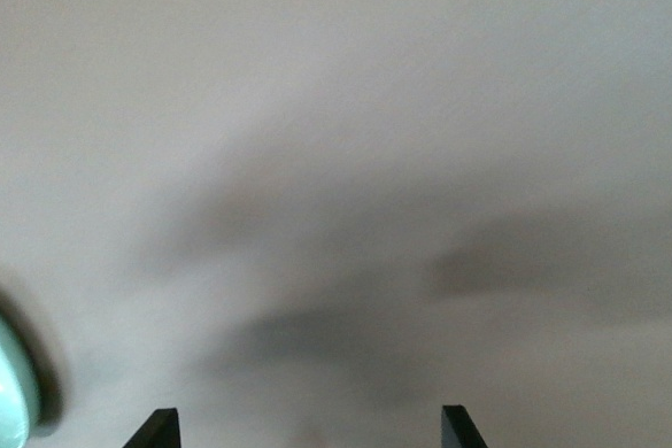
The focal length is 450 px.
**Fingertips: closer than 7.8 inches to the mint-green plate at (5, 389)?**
No.

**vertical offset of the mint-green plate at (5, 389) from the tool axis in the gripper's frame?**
Down 4.5 inches.

